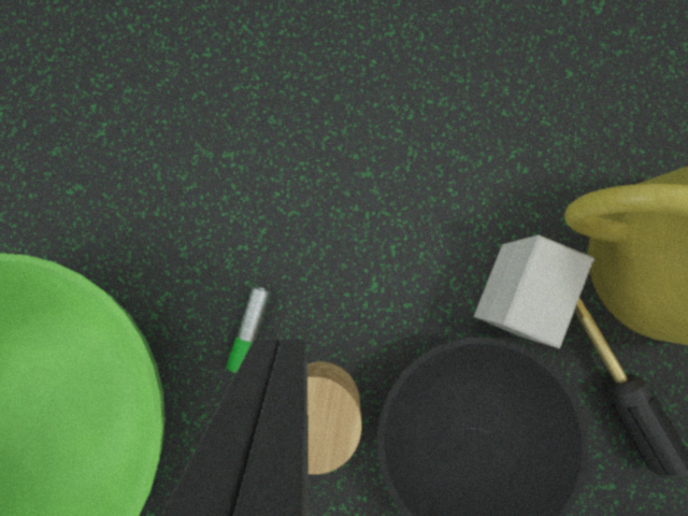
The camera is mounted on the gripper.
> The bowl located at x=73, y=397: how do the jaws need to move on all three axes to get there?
12.8 cm left, 8.9 cm down and 6.2 cm forward in the gripper frame.
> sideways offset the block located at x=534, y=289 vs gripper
9.9 cm right, approximately.
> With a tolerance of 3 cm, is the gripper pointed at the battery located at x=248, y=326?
no
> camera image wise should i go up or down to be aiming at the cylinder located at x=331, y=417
Head down to aim at the cylinder located at x=331, y=417.
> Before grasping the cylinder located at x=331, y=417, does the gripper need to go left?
no
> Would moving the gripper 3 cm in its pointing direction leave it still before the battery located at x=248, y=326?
yes
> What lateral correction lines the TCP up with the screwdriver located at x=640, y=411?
It comes to 15.9 cm right.
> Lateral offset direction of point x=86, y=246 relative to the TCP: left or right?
Looks like left.
